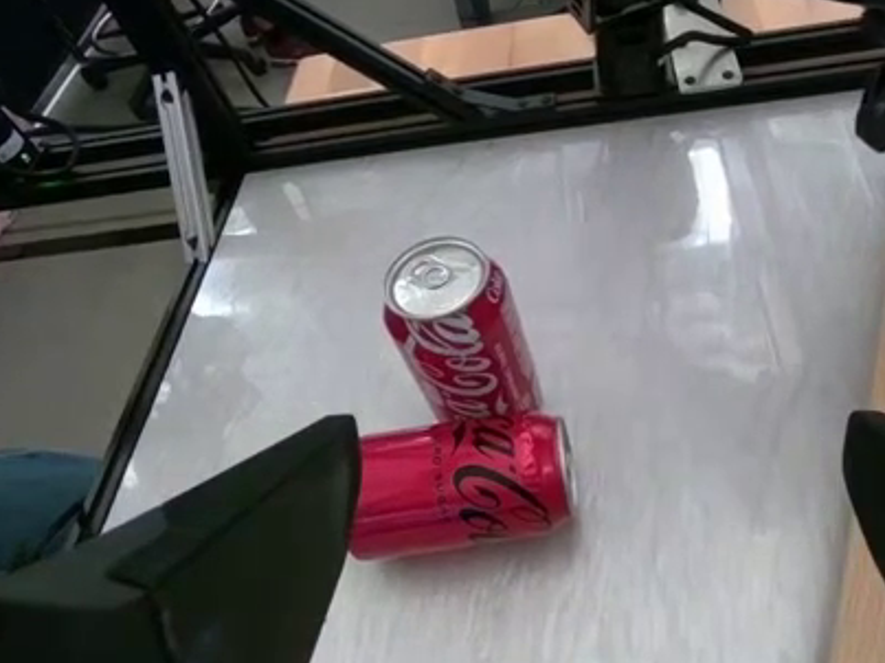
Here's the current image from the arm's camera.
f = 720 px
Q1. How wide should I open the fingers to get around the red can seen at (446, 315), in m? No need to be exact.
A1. Roughly 0.06 metres

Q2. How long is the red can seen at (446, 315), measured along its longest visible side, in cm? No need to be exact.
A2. Roughly 9 centimetres

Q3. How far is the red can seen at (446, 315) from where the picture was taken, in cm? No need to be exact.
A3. Roughly 33 centimetres

